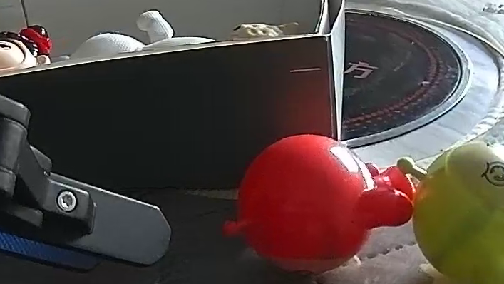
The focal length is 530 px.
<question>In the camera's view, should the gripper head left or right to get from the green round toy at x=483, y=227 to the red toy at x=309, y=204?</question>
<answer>Left.</answer>
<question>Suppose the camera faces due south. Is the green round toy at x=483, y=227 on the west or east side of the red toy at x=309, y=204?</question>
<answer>West.</answer>
